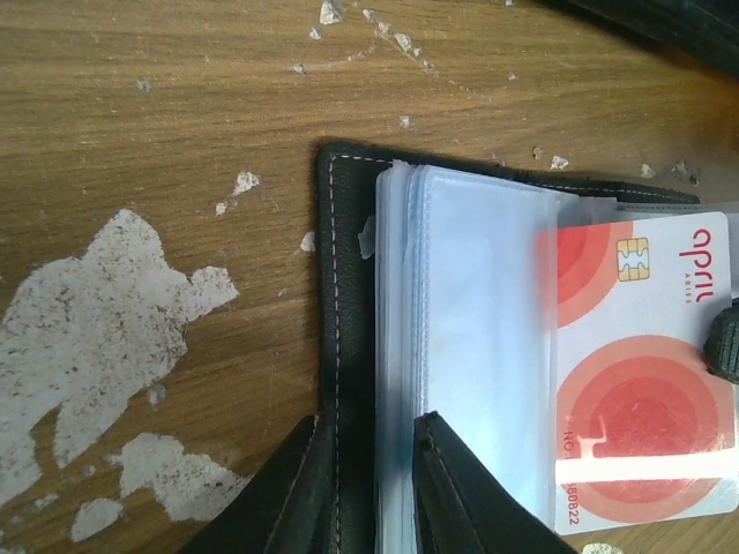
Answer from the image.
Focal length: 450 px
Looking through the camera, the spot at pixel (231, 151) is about 9 centimeters away.
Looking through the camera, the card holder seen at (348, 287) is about 10 centimeters away.
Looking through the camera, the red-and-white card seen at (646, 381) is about 12 centimeters away.
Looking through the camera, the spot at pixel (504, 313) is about 11 centimeters away.
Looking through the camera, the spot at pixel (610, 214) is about 14 centimeters away.
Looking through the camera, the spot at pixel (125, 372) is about 8 centimeters away.
